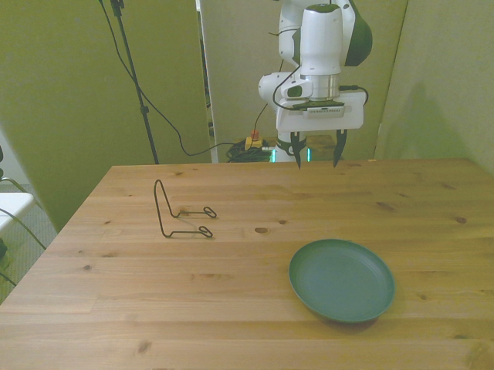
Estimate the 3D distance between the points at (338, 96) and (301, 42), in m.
0.14
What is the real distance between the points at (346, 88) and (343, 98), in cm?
2.4
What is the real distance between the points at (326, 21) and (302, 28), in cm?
5.4
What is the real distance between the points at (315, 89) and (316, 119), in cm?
7.6
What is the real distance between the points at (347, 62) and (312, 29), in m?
0.15
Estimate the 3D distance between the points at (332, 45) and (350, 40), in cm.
10.0
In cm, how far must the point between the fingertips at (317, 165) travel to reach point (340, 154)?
6.0
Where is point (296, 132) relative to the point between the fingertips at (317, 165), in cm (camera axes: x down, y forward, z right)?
-7.3, -4.5, -6.1
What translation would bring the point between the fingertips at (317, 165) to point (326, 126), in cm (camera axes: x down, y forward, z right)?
-8.6, -6.4, 0.6
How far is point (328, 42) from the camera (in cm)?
59.3
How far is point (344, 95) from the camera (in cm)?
66.6
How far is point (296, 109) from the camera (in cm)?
68.1
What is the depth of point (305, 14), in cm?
60.6
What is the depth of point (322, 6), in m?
0.60
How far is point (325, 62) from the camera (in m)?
0.61
